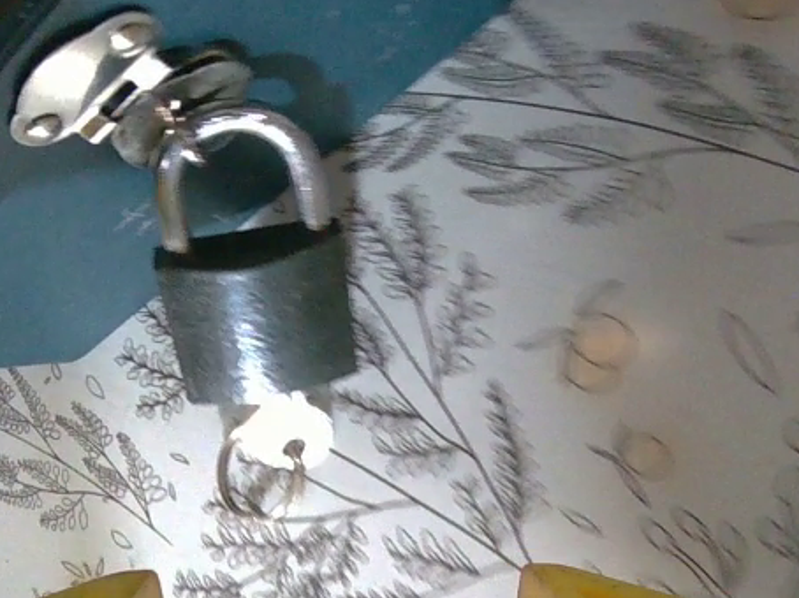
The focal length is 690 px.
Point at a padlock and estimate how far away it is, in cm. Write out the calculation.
Pixel: (254, 298)
Opposite edges: (213, 112), (284, 393)
Span in pixels = √((284 - 213)² + (393 - 112)²) = 290 px
Actual span ≈ 4.6 cm
Distance = focal length × actual span / span in pixels = 690 × 4.6 / 290 = 10.9 cm
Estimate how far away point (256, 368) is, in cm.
11.4
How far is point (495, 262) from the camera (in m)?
0.125
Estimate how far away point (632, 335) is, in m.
0.115
